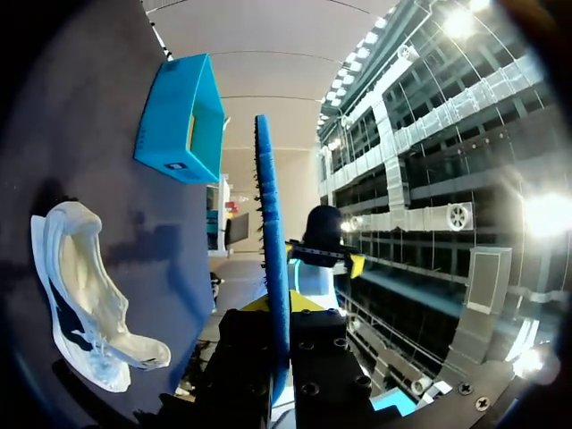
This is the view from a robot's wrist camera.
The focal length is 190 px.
Subtracting the depth of pixel [233, 164] from that of pixel [414, 172] gives 1.7 m.
Of the two, pixel [339, 155] and pixel [218, 301], the farther is pixel [339, 155].
Depth comparison of pixel [394, 102] and pixel [301, 66]: the farther is pixel [394, 102].
From the lens, pixel [330, 254] is about 0.3 m away.
